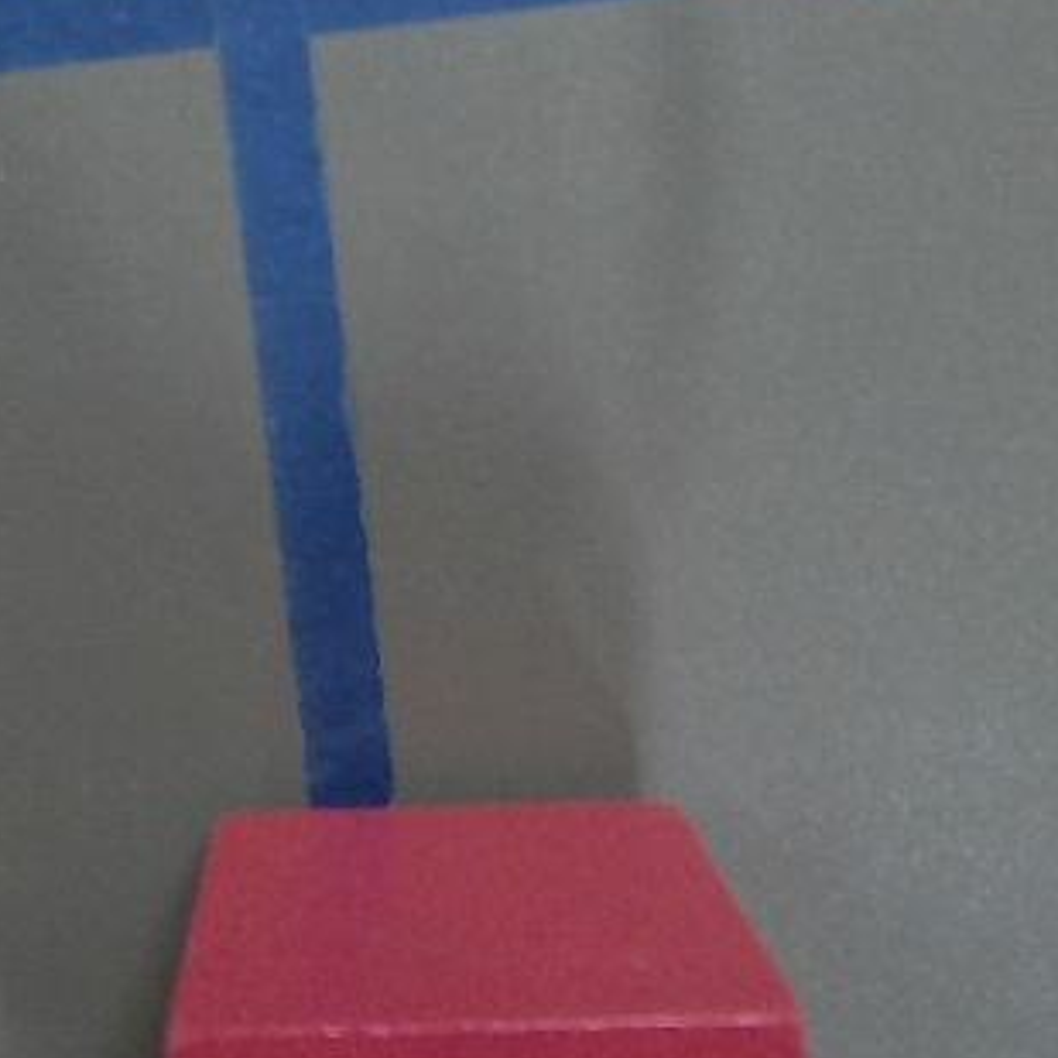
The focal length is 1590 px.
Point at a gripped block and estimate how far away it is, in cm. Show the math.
Pixel: (477, 960)
Edge pixels: (183, 956), (772, 956)
Span in the image = 772 - 183 = 589 px
Physical span ≈ 5.1 cm
Depth = focal length * physical span / span in the image = 1590 * 5.1 / 589 = 13.8 cm
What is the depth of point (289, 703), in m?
0.18
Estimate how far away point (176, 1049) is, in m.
0.13
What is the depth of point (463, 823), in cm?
16.6
